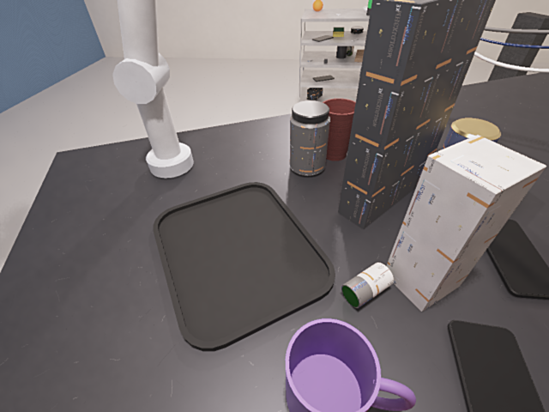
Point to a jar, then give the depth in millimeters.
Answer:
(309,137), 524 millimeters

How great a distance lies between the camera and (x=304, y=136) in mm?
524

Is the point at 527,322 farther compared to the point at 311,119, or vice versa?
the point at 311,119

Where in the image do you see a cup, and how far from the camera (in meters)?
(339, 127), 0.563 meters

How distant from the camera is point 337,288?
0.400 metres

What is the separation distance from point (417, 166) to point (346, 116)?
15.4 cm

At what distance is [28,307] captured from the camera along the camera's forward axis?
394 millimetres

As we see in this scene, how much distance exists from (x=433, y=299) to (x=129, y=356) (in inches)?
14.71

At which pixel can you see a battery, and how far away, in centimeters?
(367, 285), 36.7 centimeters

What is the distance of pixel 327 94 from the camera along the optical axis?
2252 millimetres

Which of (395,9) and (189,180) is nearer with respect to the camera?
(395,9)

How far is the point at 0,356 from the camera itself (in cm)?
34.8

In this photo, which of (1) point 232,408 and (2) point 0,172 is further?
(2) point 0,172

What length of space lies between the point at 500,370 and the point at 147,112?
2.013ft

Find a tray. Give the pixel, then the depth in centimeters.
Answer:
[238, 264], 43.1 centimeters

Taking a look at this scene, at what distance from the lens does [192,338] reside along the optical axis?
34.6cm

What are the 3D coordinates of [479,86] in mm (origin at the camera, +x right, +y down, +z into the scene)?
(625, -366, 896)

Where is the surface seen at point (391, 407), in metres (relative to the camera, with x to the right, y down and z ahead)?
(0.110, 0.189, 0.275)

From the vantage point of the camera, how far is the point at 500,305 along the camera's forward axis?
0.375 meters

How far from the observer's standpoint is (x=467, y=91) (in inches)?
34.26

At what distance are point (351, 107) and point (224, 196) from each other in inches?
12.22
